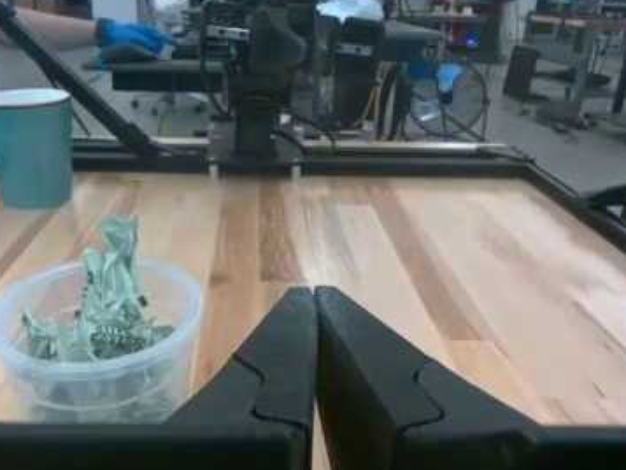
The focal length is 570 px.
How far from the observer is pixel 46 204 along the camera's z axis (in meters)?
0.60

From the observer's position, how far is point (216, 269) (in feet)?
1.65

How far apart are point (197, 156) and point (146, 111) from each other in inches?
21.65

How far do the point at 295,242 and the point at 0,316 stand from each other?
1.066ft

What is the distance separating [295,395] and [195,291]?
0.825 feet

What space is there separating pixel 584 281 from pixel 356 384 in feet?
1.67

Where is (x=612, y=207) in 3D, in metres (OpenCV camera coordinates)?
(0.328, -0.031, 0.659)

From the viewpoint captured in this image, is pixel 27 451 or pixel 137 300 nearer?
pixel 27 451

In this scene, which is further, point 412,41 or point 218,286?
point 412,41

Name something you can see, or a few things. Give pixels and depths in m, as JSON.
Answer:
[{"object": "pale wooden table", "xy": [519, 295], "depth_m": 0.496}, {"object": "teal-looking round mug", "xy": [25, 146], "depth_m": 0.570}]

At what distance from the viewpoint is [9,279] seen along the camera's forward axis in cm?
46.1

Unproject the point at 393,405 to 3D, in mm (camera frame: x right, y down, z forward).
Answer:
(9, 19, 65)

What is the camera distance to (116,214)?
0.60m

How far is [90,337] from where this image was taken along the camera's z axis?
10.35 inches

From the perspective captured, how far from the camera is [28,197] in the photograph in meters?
0.59

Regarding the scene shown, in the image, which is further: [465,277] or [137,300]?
[465,277]

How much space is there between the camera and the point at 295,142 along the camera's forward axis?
2.519 feet

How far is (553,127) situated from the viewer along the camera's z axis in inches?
166.92
